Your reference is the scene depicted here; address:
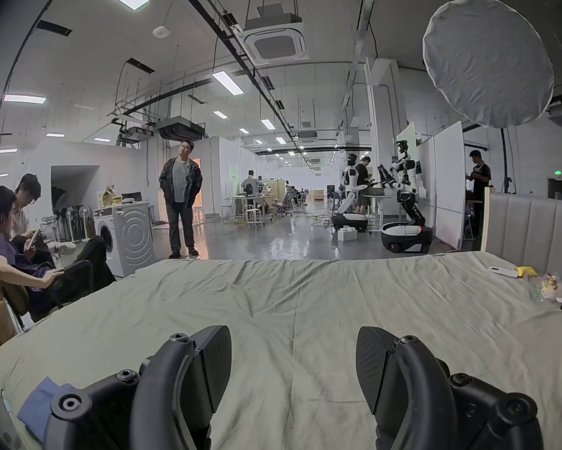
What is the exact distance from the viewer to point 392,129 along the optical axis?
16.444 ft

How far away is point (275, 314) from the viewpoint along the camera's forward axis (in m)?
0.558

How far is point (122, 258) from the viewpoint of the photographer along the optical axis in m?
1.957

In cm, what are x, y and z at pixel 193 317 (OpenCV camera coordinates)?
(-26.1, 26.5, 54.2)

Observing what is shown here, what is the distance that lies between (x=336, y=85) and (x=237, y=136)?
13.589 ft

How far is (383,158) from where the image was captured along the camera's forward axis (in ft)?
16.937

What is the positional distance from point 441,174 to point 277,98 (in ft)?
20.733

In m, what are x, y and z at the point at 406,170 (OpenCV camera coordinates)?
(1.600, -0.725, 2.338)

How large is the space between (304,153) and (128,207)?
6105 mm

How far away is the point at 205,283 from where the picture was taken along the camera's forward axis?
79.4 cm

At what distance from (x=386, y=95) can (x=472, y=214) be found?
4.108m

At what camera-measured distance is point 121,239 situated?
1963mm

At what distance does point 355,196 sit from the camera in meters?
3.947

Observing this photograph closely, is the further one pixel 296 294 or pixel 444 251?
pixel 444 251

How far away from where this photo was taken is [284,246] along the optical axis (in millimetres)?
3449

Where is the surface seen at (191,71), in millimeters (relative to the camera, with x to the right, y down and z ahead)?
(-2372, -3974, 4212)

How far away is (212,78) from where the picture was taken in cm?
407.5

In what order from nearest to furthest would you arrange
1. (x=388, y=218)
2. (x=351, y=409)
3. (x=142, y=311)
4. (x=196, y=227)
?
(x=351, y=409), (x=142, y=311), (x=388, y=218), (x=196, y=227)

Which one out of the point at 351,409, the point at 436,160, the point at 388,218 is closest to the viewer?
the point at 351,409

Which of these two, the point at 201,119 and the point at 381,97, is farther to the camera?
the point at 201,119

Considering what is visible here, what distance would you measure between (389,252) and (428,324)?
2425 mm

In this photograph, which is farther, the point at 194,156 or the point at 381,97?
the point at 194,156

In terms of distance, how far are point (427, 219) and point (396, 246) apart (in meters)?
1.431
